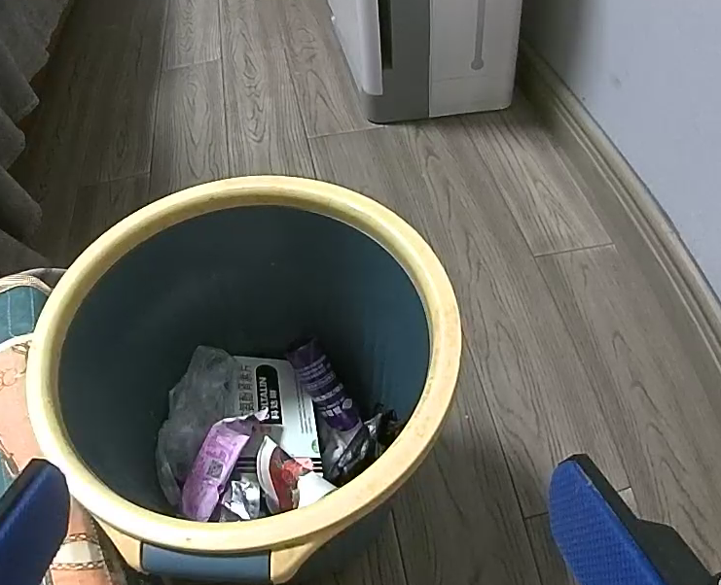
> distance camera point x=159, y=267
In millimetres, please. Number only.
418
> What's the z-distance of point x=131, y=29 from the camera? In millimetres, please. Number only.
1171
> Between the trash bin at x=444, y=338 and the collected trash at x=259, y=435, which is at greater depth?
collected trash
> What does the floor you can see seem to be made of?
It seems to be made of grey wood or wood-look planks.
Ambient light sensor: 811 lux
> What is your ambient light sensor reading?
811 lux
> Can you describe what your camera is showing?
An open, dark bin with a yellowish rim holds some wrappers, a crumpled bag and a box, standing on a grey plank floor near a wall and a grey and white object.
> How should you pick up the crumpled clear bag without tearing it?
Pinch it gently and lift slowly.
